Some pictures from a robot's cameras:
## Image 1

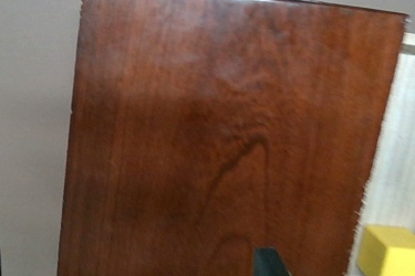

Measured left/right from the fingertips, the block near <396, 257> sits 0.250 m right.
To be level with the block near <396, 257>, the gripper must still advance 0.246 m.
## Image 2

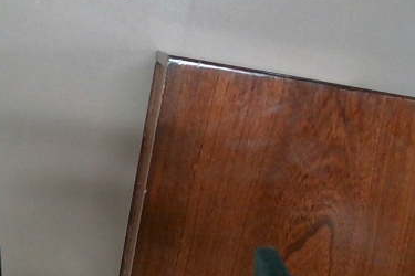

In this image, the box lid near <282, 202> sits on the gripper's right.
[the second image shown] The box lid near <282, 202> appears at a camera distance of 0.357 m.
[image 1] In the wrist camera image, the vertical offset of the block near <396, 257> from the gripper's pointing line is 0.119 m down.
